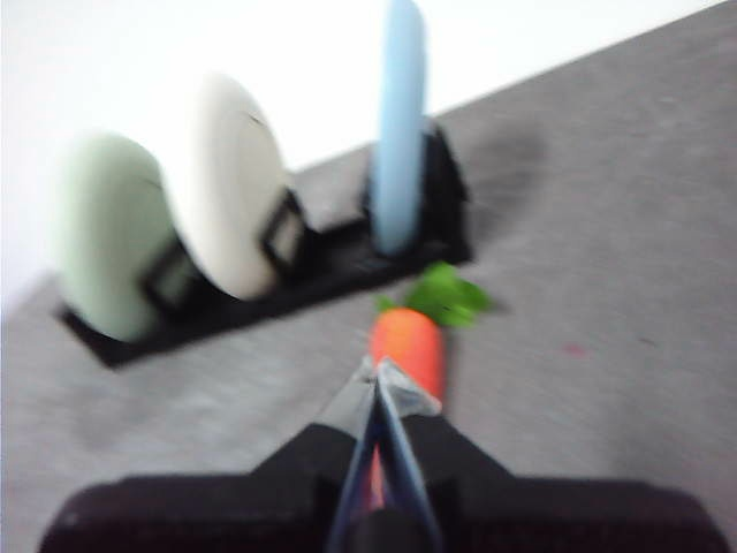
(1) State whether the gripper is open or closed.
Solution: Closed, or nearly so
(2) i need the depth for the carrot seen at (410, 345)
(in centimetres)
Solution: 31.6
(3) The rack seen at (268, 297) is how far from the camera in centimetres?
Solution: 46.5
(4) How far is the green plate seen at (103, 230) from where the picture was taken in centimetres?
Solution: 43.7
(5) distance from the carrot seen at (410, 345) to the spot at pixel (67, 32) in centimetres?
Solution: 73.2
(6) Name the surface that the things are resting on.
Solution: A grey tabletop-like surface
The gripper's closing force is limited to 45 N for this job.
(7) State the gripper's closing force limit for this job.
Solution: The closing force limit is 45 N.
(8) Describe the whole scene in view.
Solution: A black rack holds three upright plates, one pale green, one cream and one light blue, on a grey surface. In front of it is an orange carrot-like object with a green top, close to the tips of the gripper. The image is blurry and tilted, with a bright white background behind the surface.
